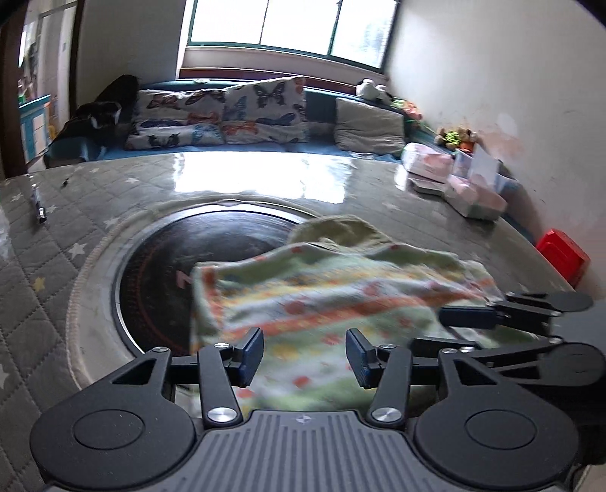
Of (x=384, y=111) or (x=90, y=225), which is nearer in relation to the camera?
(x=90, y=225)

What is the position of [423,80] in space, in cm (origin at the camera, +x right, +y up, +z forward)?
(114.3, 179.1, 210.6)

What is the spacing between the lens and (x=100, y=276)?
0.217 m

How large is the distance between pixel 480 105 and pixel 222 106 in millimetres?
1926

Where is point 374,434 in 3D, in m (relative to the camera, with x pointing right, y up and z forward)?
(0.015, -0.037, 0.052)

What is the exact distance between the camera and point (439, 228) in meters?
0.419

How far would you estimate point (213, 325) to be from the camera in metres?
0.195

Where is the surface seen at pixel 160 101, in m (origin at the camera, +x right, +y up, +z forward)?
(-0.919, 1.044, 1.381)

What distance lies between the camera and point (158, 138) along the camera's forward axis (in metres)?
1.348

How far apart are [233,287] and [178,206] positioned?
172mm

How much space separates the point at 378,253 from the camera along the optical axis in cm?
29.3

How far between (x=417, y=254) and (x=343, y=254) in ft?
0.295

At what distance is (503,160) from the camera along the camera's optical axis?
5.133 ft

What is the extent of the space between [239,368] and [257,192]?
333 mm

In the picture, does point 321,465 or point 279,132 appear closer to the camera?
point 321,465

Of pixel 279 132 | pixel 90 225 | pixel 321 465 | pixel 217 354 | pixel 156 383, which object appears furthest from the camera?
pixel 279 132

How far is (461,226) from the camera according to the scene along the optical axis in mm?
450

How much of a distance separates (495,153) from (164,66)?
2467 millimetres

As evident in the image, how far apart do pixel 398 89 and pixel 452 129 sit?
923 mm

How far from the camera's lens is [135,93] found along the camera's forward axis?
1286 mm

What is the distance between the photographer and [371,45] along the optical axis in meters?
2.350

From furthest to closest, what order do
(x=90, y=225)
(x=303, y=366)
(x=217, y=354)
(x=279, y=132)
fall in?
(x=279, y=132)
(x=90, y=225)
(x=303, y=366)
(x=217, y=354)

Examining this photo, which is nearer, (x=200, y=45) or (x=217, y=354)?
(x=217, y=354)
